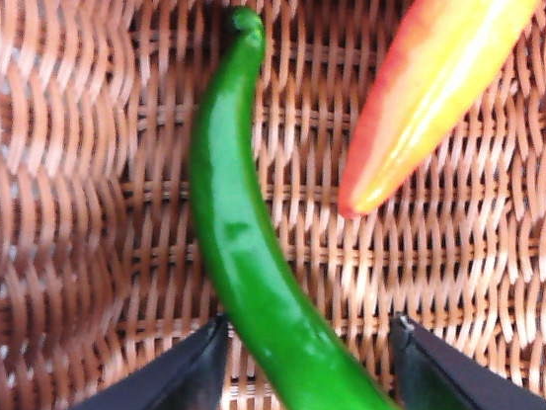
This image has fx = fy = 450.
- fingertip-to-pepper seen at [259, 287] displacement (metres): left: 0.01, up: 0.02, back: 0.01
